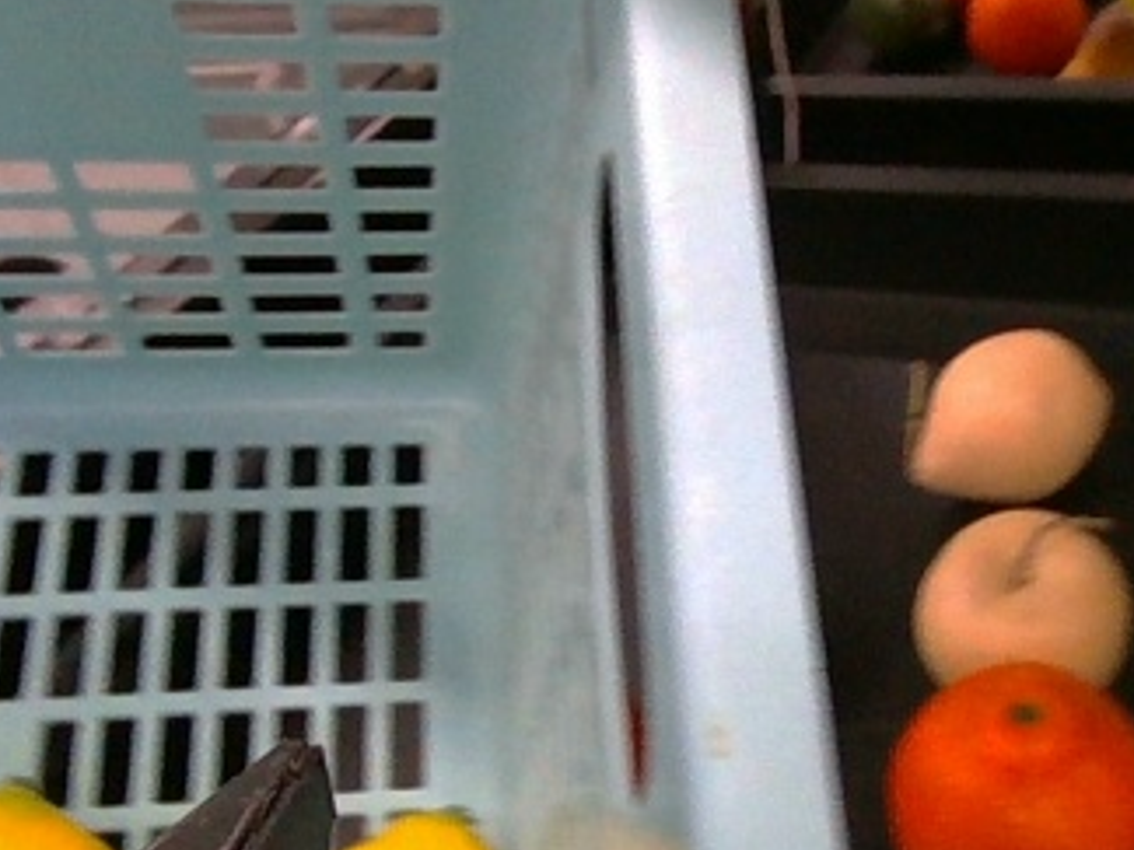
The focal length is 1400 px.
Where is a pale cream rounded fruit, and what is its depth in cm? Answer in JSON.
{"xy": [1027, 589], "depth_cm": 57.0}
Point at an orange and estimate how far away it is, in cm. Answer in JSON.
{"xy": [1027, 785], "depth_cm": 46.7}
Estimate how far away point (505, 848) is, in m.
0.330
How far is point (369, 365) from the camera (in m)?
0.374
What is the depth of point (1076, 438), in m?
0.667
